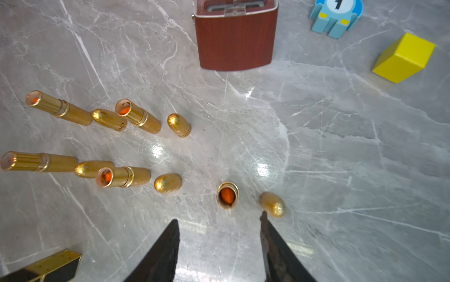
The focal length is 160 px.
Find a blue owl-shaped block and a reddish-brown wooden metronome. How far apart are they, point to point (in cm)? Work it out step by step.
Blue owl-shaped block: at (335, 14), depth ~ 19.0 cm
Reddish-brown wooden metronome: at (236, 41), depth ~ 17.7 cm
Offset across the image ~ 12.8 cm
Depth offset = 19.0 - 17.7 = 1.3 cm
Total distance = sqrt(offset across the image**2 + depth offset**2) = sqrt(12.8**2 + 1.3**2) = 12.9 cm
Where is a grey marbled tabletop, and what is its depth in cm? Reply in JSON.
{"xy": [341, 146], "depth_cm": 17.6}
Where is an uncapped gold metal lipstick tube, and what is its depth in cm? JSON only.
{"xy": [227, 195], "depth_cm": 12.4}
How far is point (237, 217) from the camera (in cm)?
17.1
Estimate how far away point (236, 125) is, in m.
0.193
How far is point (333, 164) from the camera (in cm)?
17.3
